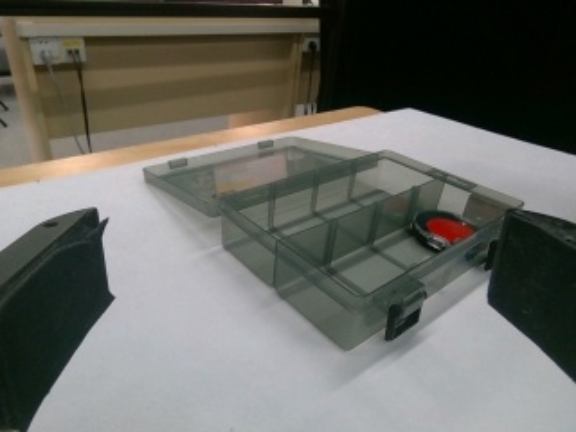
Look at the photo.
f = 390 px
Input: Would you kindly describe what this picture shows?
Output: An open, see-through grey plastic box with compartments holds a round red and dark item, with two dark gripper fingers at the sides of the view.
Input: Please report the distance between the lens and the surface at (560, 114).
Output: 78.5 centimeters
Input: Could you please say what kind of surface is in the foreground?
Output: A white-covered tabletop.
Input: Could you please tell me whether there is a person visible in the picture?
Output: No, nobody is visible.
